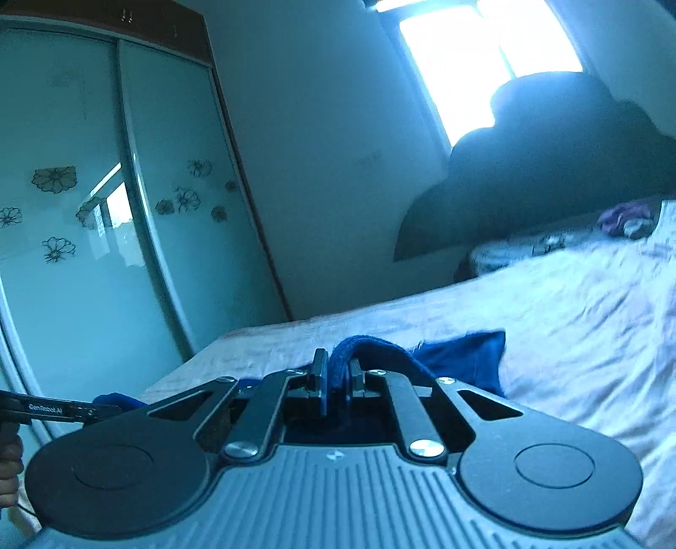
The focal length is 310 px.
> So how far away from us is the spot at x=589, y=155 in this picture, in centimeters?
112.9 cm
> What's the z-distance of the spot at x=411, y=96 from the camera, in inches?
54.8 in
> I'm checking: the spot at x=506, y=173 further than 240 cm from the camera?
No
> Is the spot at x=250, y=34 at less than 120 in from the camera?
Yes
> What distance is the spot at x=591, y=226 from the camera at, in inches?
38.2 in
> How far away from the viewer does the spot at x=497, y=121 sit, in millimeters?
1266 mm
